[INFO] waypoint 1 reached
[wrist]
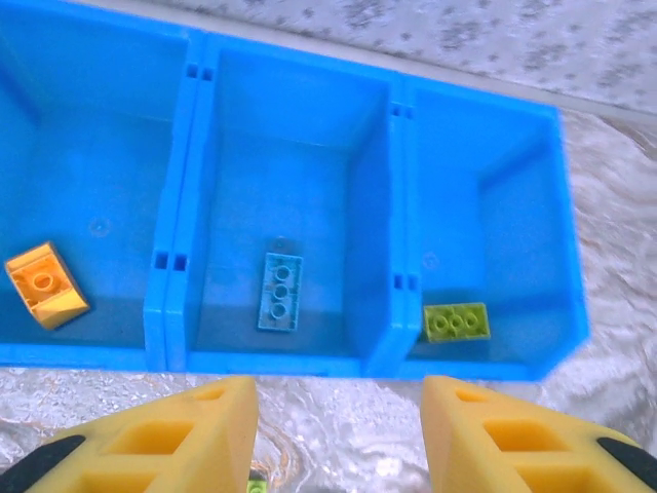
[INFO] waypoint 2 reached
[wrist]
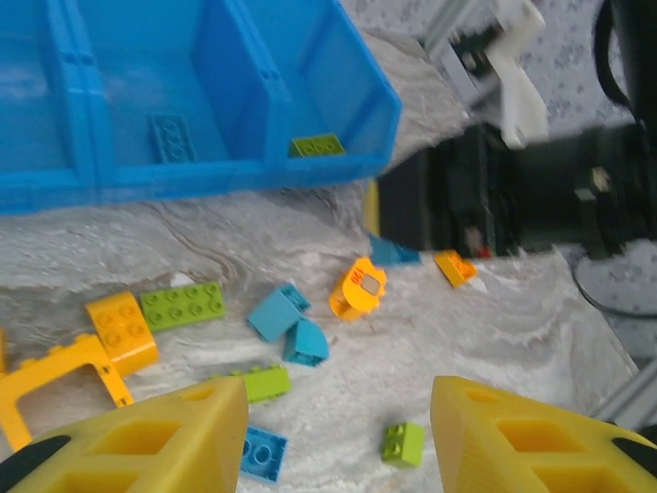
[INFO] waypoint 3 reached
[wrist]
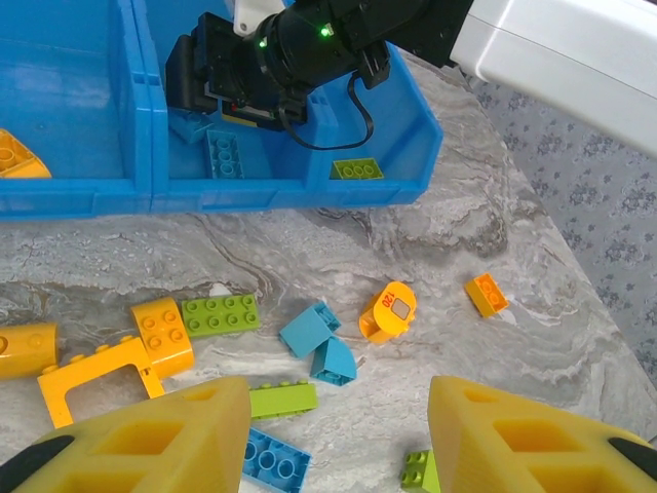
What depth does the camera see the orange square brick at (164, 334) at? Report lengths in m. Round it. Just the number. 0.31
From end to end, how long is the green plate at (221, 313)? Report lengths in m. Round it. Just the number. 0.06
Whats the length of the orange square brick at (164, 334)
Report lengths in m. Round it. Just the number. 0.06
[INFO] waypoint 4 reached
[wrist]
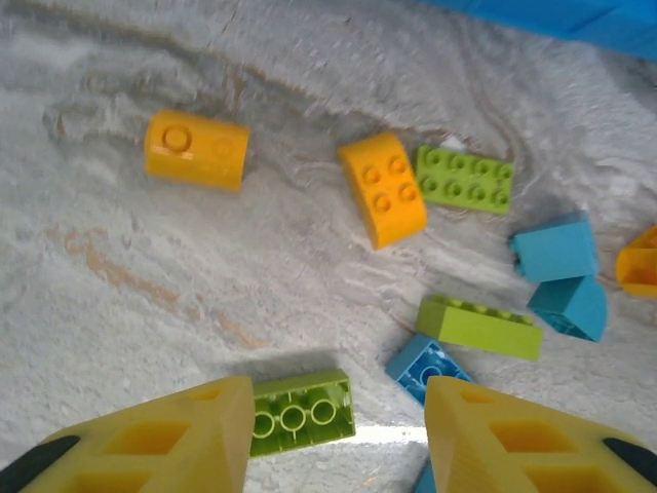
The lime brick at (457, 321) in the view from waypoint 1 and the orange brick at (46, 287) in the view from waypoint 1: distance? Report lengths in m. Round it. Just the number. 0.34
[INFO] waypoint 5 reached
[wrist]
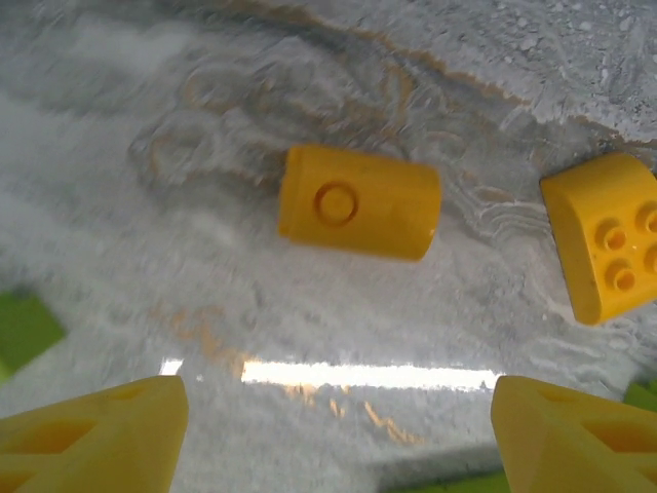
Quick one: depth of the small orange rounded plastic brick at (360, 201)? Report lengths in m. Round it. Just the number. 0.12
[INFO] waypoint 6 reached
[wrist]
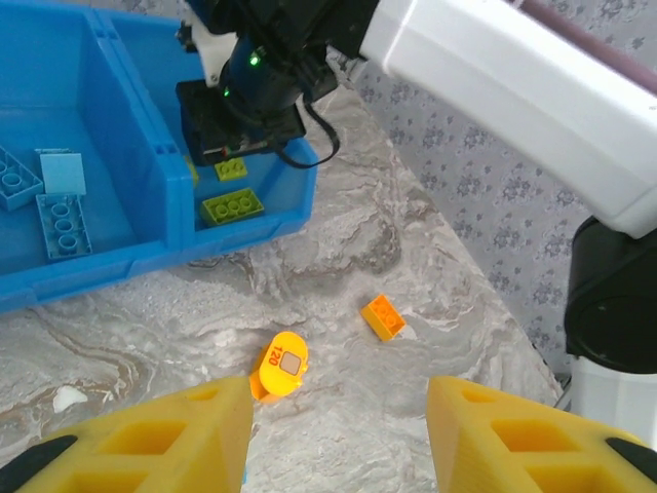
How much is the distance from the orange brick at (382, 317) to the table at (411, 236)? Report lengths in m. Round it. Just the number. 0.18
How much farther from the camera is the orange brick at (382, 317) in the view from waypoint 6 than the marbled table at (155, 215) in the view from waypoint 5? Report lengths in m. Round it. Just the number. 0.34
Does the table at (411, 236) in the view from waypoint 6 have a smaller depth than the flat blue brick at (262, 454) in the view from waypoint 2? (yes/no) No
